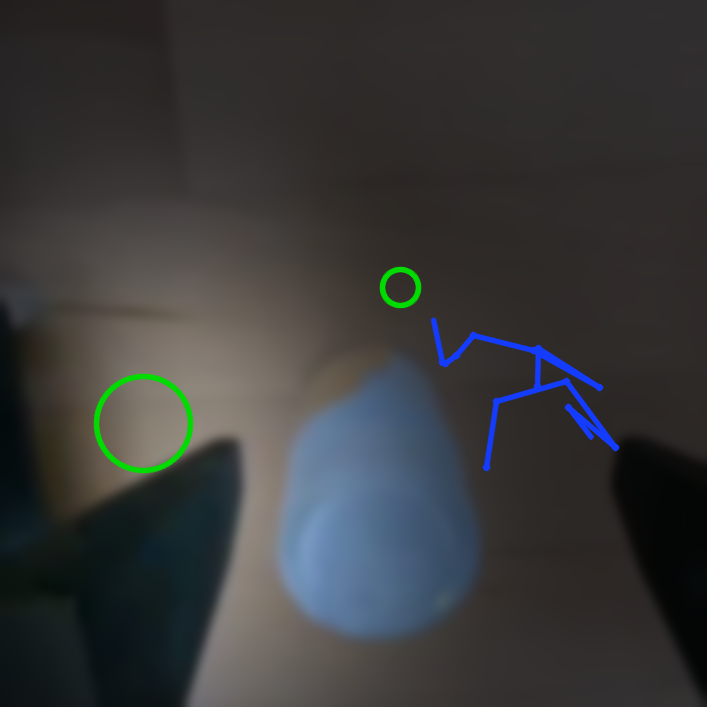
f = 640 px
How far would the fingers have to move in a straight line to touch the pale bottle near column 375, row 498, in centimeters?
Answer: around 1.9 cm
